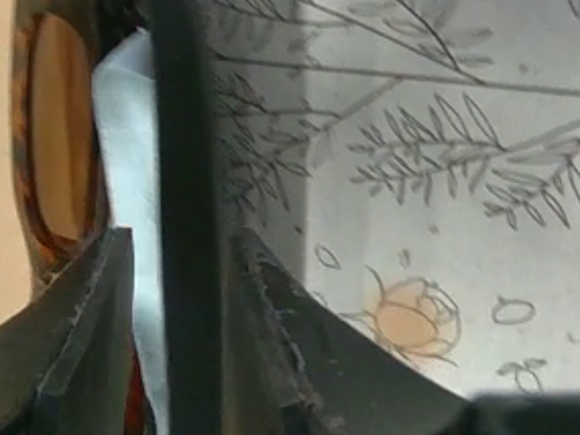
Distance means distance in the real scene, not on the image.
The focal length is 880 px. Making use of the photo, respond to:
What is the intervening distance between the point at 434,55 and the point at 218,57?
0.164 feet

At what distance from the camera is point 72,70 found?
0.181 metres

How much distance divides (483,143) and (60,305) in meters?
0.087

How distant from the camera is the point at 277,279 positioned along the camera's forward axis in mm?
118

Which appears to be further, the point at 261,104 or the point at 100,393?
the point at 261,104

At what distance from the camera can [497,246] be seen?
16.7 cm

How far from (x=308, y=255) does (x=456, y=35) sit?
0.192 ft

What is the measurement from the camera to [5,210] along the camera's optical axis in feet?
0.680

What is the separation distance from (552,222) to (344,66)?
0.155ft

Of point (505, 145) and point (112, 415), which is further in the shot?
point (505, 145)

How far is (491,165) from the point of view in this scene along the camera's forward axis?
162 millimetres

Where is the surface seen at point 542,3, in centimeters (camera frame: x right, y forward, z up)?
(4.1, 14.6, 3.5)

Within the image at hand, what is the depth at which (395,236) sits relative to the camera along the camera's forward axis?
178mm

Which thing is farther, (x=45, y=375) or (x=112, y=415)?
(x=112, y=415)

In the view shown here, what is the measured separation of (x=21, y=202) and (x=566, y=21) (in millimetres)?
121

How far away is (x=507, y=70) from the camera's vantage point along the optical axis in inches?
6.04

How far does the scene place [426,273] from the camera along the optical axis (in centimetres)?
17.8

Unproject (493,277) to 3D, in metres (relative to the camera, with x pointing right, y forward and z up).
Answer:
(0.037, 0.170, -0.011)

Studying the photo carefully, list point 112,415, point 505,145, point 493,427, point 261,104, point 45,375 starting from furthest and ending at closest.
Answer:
1. point 261,104
2. point 505,145
3. point 112,415
4. point 45,375
5. point 493,427

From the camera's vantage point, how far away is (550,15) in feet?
0.481

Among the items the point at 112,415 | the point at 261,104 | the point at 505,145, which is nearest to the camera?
the point at 112,415

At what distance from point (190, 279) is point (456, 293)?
5.5cm

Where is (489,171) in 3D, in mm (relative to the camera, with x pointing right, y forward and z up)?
(35, 162, 8)
